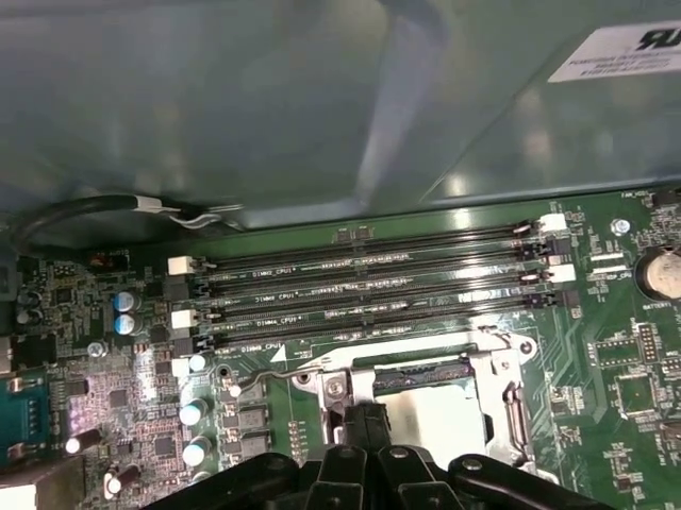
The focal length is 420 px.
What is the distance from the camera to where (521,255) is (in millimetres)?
180

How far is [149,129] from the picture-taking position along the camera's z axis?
9.2 centimetres

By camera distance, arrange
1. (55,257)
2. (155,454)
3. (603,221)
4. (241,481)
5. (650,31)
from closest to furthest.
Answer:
(650,31) < (241,481) < (55,257) < (155,454) < (603,221)

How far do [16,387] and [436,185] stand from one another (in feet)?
0.591

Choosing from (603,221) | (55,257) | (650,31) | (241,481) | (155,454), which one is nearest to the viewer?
(650,31)

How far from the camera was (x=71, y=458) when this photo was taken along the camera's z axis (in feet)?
0.533

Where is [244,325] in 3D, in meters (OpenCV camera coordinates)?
(-0.039, 0.027, 0.175)

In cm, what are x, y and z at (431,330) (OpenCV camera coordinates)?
(3.9, 3.0, 17.8)

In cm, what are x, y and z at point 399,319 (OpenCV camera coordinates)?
(2.5, 2.5, 17.8)

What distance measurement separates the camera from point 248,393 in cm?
17.2

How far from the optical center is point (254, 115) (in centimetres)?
9.1

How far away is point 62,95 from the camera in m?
0.076

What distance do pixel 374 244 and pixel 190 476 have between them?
12.0 centimetres

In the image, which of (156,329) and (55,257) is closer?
(55,257)

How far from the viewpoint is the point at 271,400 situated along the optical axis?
0.173 m

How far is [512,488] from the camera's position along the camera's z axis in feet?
0.312

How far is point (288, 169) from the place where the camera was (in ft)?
0.418

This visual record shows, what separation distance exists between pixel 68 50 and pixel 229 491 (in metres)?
0.090

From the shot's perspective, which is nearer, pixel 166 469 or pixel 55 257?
pixel 55 257

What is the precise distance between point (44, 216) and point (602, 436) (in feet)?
0.726

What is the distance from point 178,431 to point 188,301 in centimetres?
5.5

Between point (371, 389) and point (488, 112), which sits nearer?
point (488, 112)
